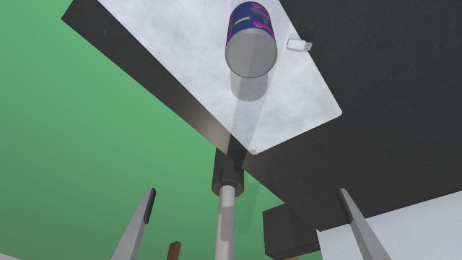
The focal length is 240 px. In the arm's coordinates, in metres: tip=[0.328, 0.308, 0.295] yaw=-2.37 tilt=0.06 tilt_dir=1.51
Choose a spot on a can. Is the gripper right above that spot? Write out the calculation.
Can: at (250, 41)
Where the gripper would land: (245, 33)
Offset right in the picture ≈ 0.007 m
Offset up in the picture ≈ -0.010 m
Picture right, in the arm's axes = (cos(yaw), sin(yaw)) = (cos(-2.37), sin(-2.37)) = (-0.717, -0.697)
Picture up, in the arm's axes = (-sin(yaw), cos(yaw)) = (0.697, -0.717)
Move = offset right × picture right + offset up × picture up = 0.007 × (-0.717, -0.697) + (-0.010) × (0.697, -0.717) = (-0.012, 0.002) m
New position = tip + move = (0.328, 0.308) + (-0.012, 0.002) = (0.316, 0.310) m
Distance to move = √((-0.012)² + 0.002²) = 0.012 m
Lined up (within 0.02 m)? 0.012 < 0.02, so yes
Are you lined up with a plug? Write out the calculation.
Plug: at (299, 44)
Where the gripper would land: (245, 33)
Offset right in the picture ≈ 0.093 m
Offset up in the picture ≈ -0.057 m
Picture right, in the arm's axes = (cos(yaw), sin(yaw)) = (cos(-2.37), sin(-2.37)) = (-0.717, -0.697)
Picture up, in the arm's axes = (-sin(yaw), cos(yaw)) = (0.697, -0.717)
Move = offset right × picture right + offset up × picture up = 0.093 × (-0.717, -0.697) + (-0.057) × (0.697, -0.717) = (-0.106, -0.024) m
New position = tip + move = (0.328, 0.308) + (-0.106, -0.024) = (0.222, 0.284) m
Distance to move = √((-0.106)² + (-0.024)²) = 0.109 m
Lined up (within 0.02 m)? 0.109 ≥ 0.02, so no
